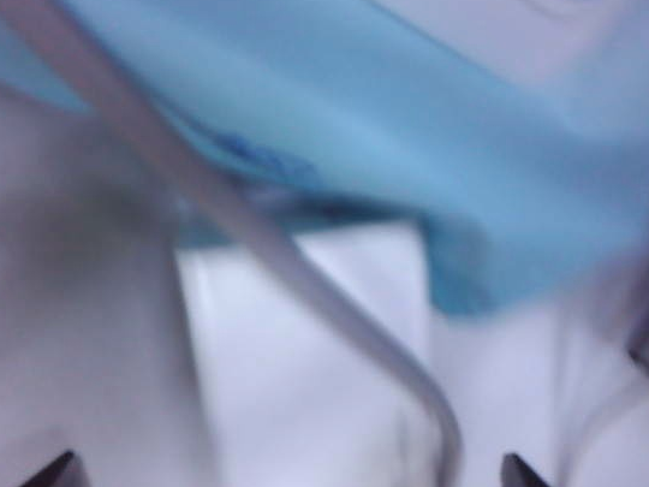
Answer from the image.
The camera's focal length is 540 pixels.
Question: Which of the two, pixel (67, 162) or pixel (558, 367), is further from the camera?
Answer: Pixel (558, 367)

Question: Depth of pixel (588, 82) from the viewer?
Answer: ~5.1 inches

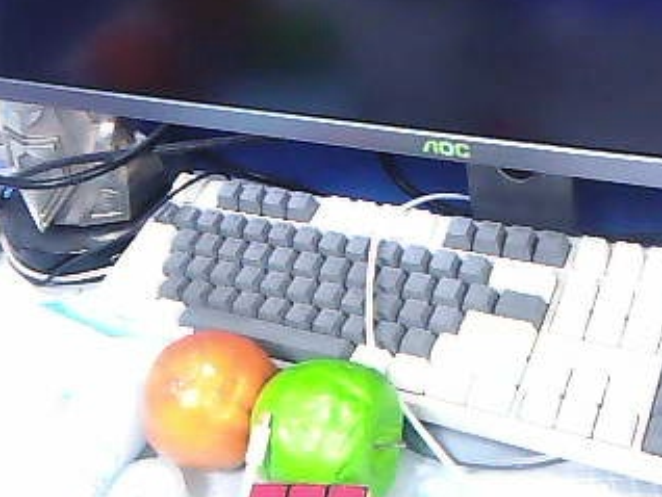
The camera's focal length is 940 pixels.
Question: Which of the two, pixel (38, 171) or pixel (244, 339), is further from the camera?
Answer: Pixel (38, 171)

Question: Depth of pixel (167, 17) from the viewer?
Answer: ~18.5 inches

